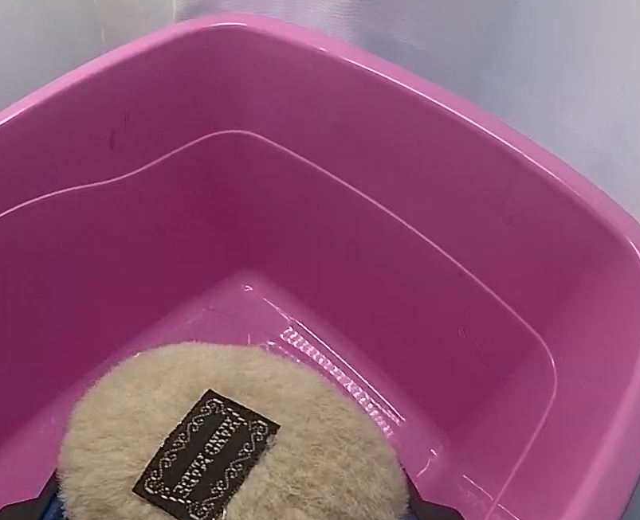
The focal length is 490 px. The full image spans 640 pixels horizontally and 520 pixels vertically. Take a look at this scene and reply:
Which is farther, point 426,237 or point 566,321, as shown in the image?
point 426,237

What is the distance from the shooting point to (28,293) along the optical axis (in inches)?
8.77

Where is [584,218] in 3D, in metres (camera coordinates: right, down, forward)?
(0.094, -0.018, 0.155)

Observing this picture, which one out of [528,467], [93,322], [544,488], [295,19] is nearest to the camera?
[544,488]

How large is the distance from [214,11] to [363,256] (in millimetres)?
150

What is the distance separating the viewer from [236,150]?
26.8 centimetres

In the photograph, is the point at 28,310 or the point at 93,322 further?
the point at 93,322

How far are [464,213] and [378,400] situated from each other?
147mm

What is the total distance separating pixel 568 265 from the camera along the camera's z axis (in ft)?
0.551

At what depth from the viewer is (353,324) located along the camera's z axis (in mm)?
293

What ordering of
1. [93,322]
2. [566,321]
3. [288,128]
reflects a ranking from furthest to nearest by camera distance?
1. [93,322]
2. [288,128]
3. [566,321]

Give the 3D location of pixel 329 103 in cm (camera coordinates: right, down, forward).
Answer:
(0.6, -7.1, 21.6)

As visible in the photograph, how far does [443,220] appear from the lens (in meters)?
0.207

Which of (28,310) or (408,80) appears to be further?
(28,310)

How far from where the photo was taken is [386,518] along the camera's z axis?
0.087m

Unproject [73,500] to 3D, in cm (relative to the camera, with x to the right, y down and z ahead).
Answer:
(-4.8, 4.7, 7.9)

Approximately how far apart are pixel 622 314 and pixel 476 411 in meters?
0.121

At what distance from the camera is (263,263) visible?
32.8 cm

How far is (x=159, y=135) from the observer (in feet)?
0.785

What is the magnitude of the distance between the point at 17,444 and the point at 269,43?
0.282 metres

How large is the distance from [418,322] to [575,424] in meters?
0.121

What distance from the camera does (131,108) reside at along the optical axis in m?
0.218

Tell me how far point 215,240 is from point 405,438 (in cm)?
17.4
